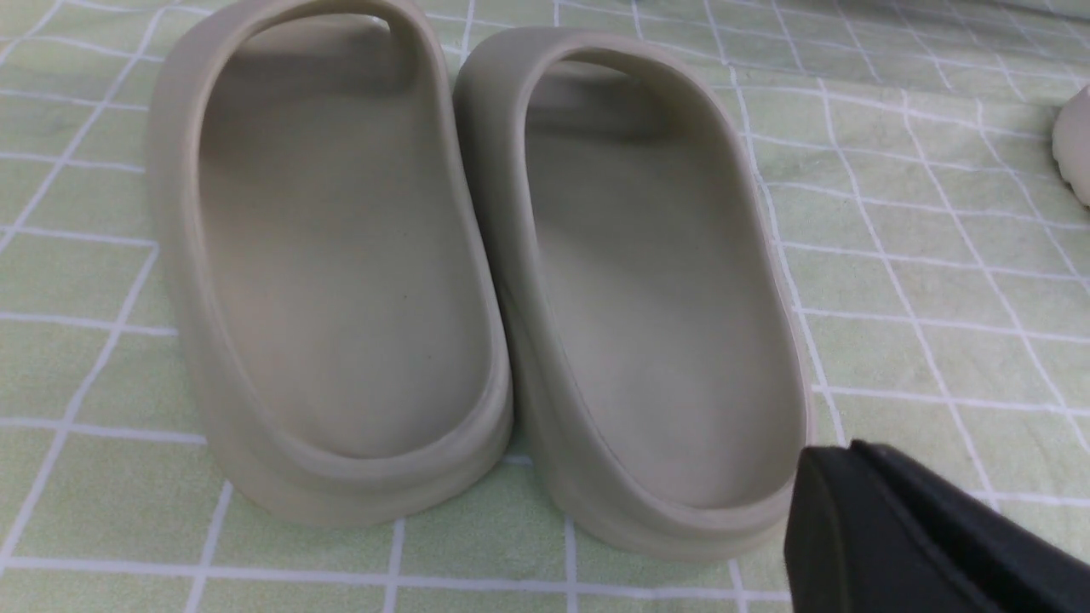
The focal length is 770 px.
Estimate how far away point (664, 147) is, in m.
0.304
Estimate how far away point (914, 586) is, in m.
0.084
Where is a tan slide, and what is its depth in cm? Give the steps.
Position in the image: (327, 266)
Edges: (171, 291), (476, 225)
Apparent size = √((476 - 171)² + (291 - 225)²) = 312 px
Physical size ≈ 9.4 cm
Depth = focal length × physical size / apparent size = 770 × 9.4 / 312 = 23.2 cm
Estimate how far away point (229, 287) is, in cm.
23.7
